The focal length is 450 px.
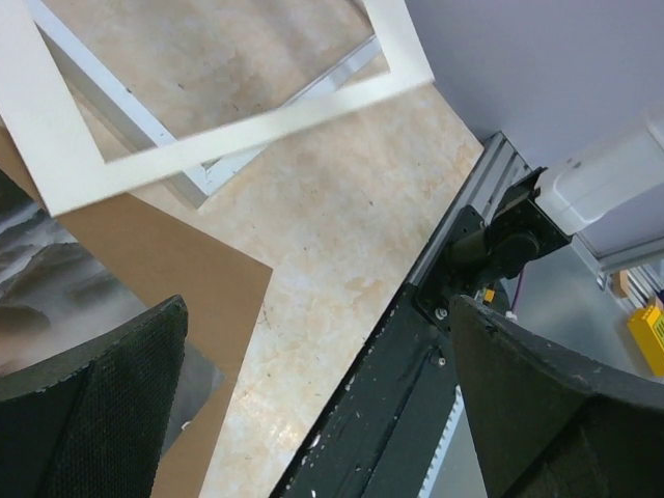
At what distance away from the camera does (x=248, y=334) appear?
1.228ft

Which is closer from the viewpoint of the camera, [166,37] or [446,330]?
[166,37]

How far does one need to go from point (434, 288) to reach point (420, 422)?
0.15 metres

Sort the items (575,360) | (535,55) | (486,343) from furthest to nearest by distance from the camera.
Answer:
1. (535,55)
2. (486,343)
3. (575,360)

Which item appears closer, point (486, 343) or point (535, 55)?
point (486, 343)

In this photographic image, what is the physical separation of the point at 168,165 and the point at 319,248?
6.46 inches

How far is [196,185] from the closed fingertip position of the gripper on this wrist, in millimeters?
256

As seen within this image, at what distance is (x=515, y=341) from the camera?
0.340 feet

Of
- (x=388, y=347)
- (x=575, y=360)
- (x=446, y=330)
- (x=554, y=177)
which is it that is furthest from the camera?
(x=446, y=330)

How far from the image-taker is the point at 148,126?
1.189ft

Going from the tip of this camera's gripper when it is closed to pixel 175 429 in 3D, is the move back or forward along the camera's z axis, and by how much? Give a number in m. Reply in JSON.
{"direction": "forward", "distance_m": 0.163}

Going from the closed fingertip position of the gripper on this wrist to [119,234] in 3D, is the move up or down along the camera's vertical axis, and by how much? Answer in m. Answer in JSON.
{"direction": "up", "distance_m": 0.030}

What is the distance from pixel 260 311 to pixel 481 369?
29.0cm

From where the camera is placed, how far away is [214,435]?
330 millimetres

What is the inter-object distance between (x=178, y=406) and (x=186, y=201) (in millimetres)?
169

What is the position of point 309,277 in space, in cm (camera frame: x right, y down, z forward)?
(-2.2, 2.8, 43.4)

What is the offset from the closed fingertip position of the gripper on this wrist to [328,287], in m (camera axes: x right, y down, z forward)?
(0.001, 0.019, 0.292)

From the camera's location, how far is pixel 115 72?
390mm

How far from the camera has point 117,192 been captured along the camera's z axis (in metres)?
0.35

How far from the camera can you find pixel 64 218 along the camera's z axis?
0.32m

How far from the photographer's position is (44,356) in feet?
0.94

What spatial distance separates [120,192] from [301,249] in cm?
17.0

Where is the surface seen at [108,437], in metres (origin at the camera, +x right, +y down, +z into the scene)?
(-0.046, 0.039, 0.091)

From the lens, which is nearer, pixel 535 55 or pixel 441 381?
pixel 441 381

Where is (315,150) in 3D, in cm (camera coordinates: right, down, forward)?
(-1.8, -10.9, 49.8)

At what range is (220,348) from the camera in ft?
1.17

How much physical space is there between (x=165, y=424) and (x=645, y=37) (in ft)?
2.38
